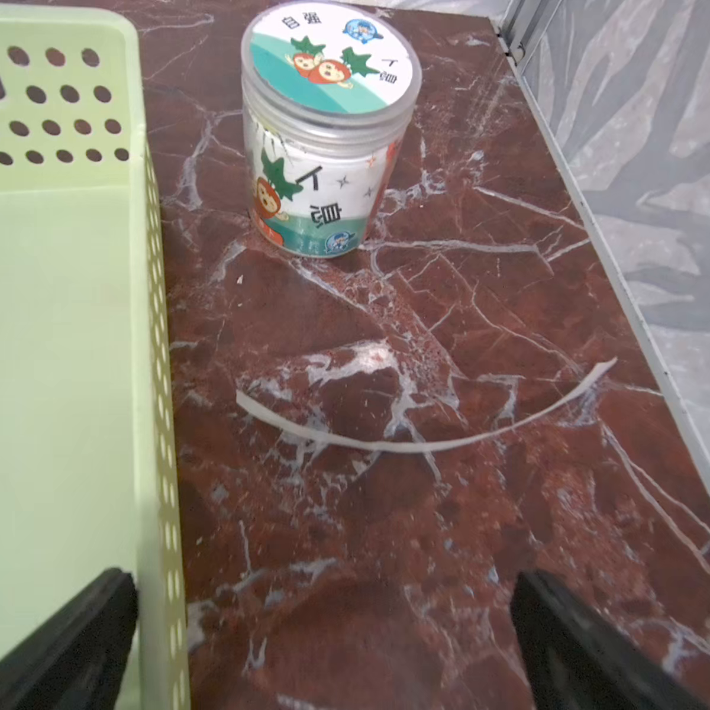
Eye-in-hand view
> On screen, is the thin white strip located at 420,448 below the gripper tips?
nope
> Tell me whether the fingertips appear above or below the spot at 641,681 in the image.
above
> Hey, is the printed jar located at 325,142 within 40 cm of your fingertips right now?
yep
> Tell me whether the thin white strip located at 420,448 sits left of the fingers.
nope
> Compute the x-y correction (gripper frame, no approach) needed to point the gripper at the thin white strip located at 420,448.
right: 4.8 cm and down: 4.3 cm
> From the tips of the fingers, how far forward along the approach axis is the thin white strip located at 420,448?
10.3 cm
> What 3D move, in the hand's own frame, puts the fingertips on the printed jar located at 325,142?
left: 0.1 cm, up: 8.9 cm and forward: 13.3 cm
